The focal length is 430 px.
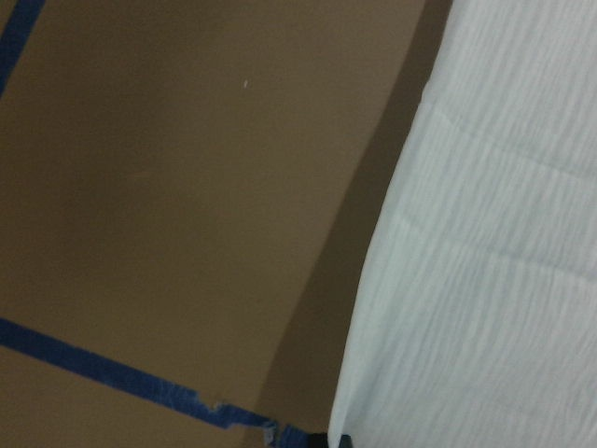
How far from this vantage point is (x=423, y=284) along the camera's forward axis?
18.5cm

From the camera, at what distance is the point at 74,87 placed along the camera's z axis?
18.0 centimetres

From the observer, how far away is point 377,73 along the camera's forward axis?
18.8 centimetres

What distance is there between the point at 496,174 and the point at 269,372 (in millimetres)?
130

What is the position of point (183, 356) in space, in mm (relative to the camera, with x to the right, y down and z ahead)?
(-48, 54, 181)

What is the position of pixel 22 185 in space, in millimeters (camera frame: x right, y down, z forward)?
(-114, -17, 179)

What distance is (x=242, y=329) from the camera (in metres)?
0.18

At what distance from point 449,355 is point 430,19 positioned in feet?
0.48

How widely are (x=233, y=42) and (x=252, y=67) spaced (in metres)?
0.01

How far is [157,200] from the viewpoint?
0.18 metres

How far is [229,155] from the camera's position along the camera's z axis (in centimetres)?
18.3

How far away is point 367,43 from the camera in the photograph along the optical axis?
0.616 feet

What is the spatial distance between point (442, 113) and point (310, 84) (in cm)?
5.9

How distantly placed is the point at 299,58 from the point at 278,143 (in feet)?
0.12

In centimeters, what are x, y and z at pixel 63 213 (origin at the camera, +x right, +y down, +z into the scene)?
(-9.7, -0.5, 17.9)

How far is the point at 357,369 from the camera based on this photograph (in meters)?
0.18

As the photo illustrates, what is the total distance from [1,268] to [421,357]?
0.586 feet

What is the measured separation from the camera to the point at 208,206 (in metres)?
0.18
